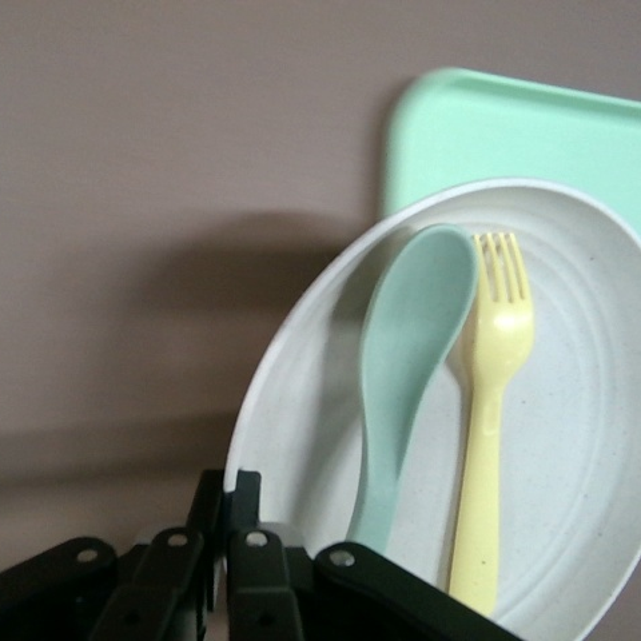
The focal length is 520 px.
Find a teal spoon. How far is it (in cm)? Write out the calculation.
Pixel: (422, 299)
Edges: (359, 478), (448, 225)
Size in pixels = √((448 − 359)² + (478 − 225)²) = 268 px
Actual size ≈ 8.5 cm
Depth = focal length × actual size ÷ size in pixels = 520 × 8.5 ÷ 268 = 16.5 cm
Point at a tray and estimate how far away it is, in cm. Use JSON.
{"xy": [464, 126], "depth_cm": 24.8}
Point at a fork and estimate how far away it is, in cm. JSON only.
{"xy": [502, 321], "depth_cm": 18.1}
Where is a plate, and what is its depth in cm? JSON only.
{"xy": [594, 399], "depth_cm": 21.1}
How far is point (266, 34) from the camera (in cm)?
21.5
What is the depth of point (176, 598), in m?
0.095
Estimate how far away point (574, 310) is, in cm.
19.8
